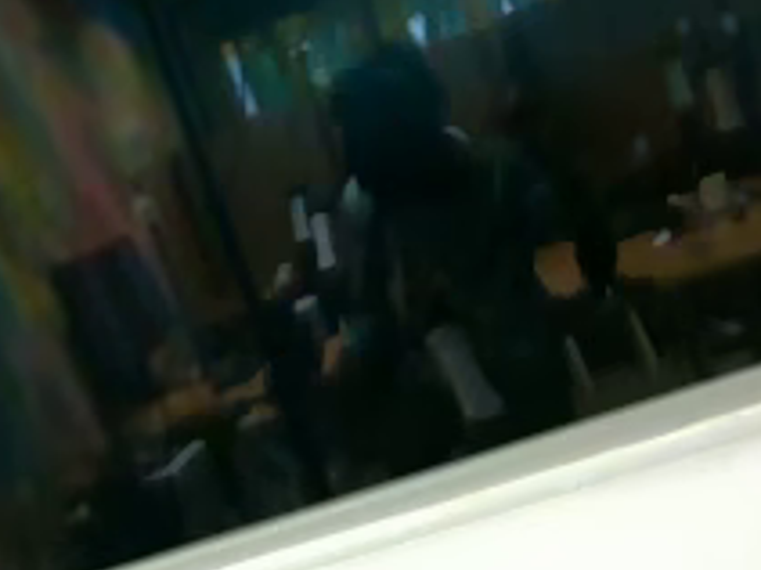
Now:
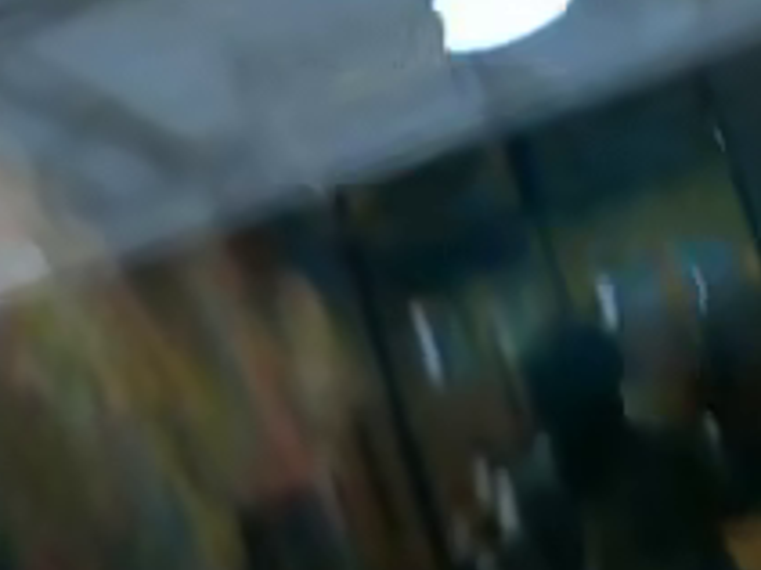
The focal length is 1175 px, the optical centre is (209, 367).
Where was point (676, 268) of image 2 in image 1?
out of view
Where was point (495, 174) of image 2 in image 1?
out of view
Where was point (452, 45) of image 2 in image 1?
out of view
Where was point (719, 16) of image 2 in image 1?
out of view
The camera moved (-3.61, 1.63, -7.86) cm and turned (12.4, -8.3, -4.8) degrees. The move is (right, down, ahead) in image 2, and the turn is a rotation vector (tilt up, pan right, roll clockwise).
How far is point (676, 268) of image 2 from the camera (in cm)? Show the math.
Same point in image 1: out of view, so can't triangulate
Depth ≈ 218.6 cm
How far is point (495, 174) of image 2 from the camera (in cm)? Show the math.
Same point in image 1: out of view, so can't triangulate
Depth ≈ 227.1 cm
